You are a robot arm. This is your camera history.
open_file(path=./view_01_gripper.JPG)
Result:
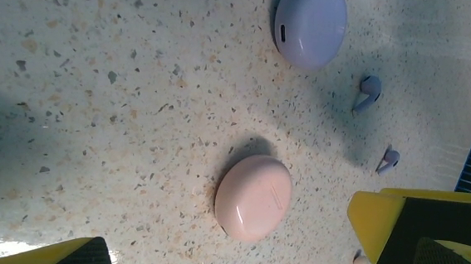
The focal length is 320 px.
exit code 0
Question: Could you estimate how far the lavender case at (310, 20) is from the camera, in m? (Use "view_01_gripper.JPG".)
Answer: 0.160

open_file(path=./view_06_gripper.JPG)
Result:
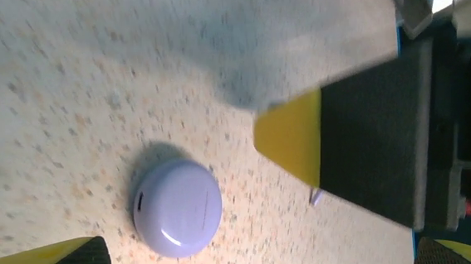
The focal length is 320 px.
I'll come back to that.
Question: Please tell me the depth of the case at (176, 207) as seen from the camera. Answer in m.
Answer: 0.154

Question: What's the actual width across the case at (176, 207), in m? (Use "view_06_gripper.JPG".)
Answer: 0.046

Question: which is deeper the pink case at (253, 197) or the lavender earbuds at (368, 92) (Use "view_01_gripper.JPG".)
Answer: lavender earbuds

